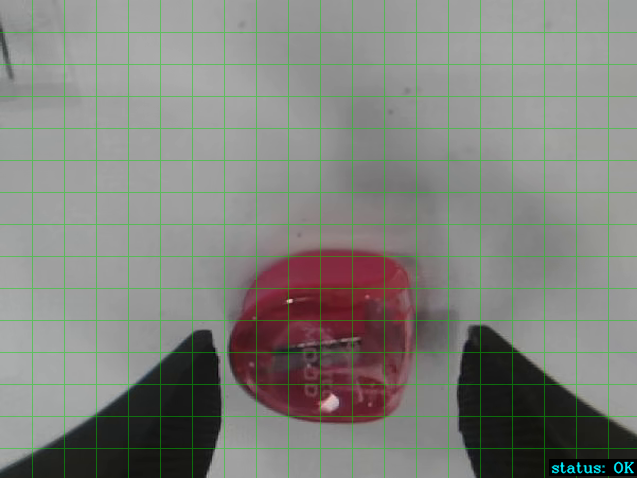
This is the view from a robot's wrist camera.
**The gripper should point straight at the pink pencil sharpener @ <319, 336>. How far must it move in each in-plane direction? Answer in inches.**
left: 0.1 in, up: 0.3 in

